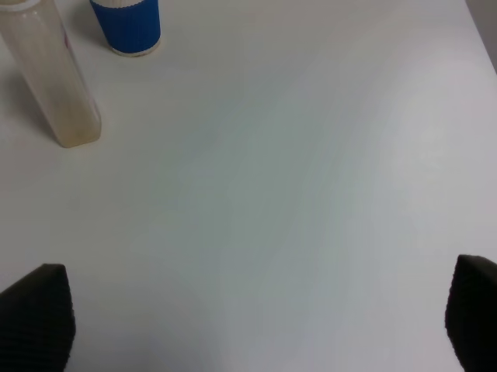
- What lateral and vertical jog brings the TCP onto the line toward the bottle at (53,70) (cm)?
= 14.6 to the left and 2.2 up
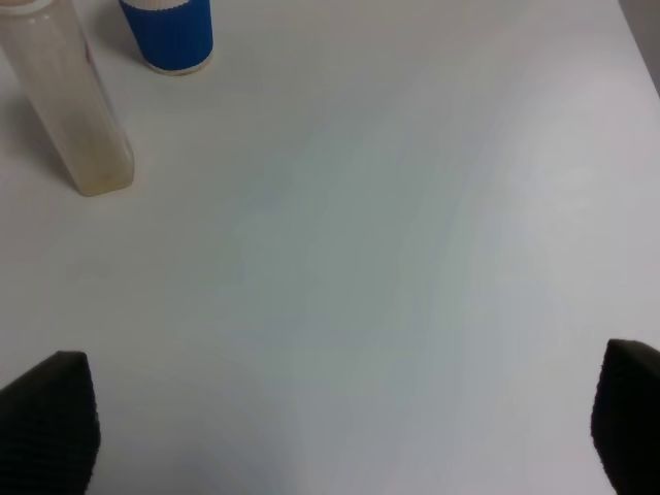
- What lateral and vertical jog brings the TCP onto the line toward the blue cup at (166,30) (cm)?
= 12.1 to the left and 4.8 up
